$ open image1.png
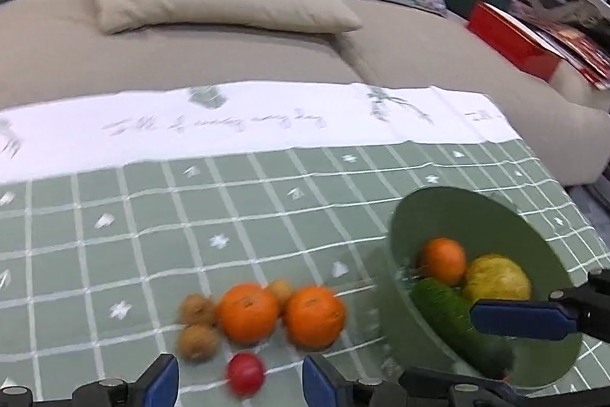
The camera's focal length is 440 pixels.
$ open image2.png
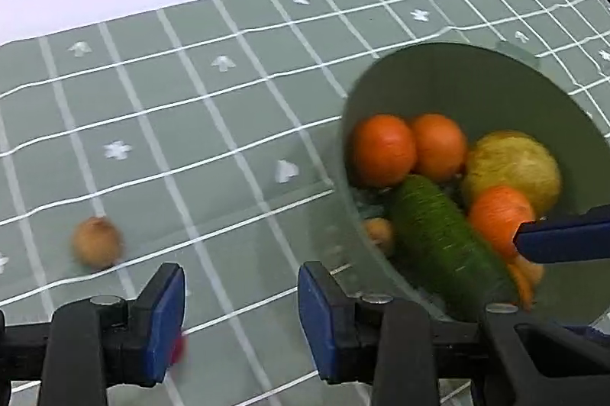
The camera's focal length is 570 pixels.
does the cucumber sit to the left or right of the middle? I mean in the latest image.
Right.

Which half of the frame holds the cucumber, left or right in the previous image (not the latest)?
Right.

